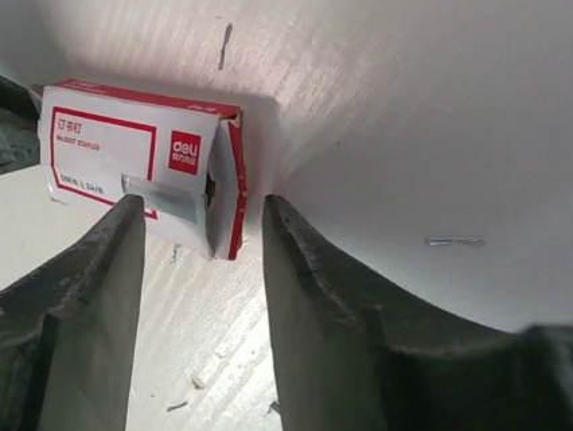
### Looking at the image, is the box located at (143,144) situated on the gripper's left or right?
Should be left.

